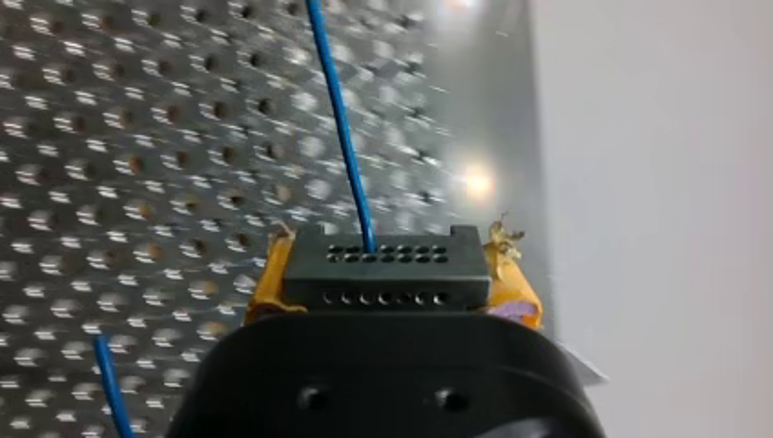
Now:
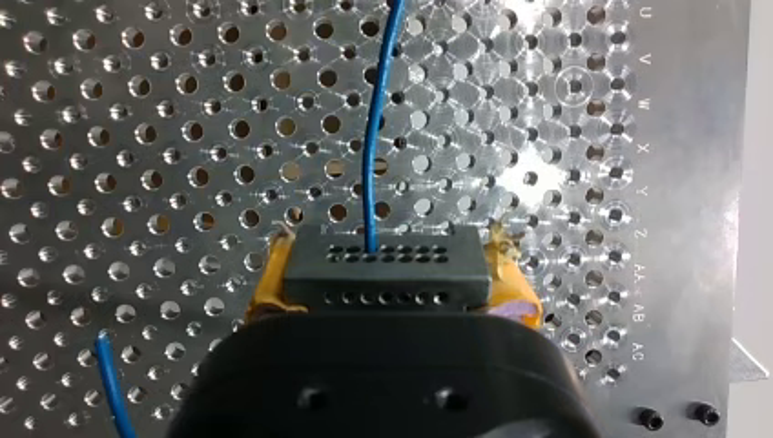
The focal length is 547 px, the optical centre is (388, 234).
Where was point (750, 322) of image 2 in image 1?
[579, 328]
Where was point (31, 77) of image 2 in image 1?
out of view
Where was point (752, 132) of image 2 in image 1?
[559, 151]
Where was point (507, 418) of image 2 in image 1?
on the gripper
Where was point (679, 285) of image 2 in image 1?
hidden
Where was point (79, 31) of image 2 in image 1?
out of view
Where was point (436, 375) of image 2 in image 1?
on the gripper
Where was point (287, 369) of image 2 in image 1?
on the gripper
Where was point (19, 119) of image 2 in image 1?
out of view
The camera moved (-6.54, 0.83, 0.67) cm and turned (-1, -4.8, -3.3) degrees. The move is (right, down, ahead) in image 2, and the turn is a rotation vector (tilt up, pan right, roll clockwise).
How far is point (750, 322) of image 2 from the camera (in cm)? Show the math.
Match in image 1: (579, 328)
Lens distortion: small
Corrected for the turn = (579, 328) rotated by (1, 4.8, 3.3) degrees = (626, 334)
Disparity in x = 626 - 750 = -124 px
Pixels from centre = 626 - 388 = 238 px
Depth = (focal length * move right - pixels from centre * move ahead) / disparity = (547 * (-6.54) - 238 * 0.67) / (-124) = (-3577.38 - 159.46) / (-124) = -3736.84 / (-124) = 30.1 cm
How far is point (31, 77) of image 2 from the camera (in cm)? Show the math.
Match in image 1: out of view, so can't triangulate
Depth ~ 23.8 cm
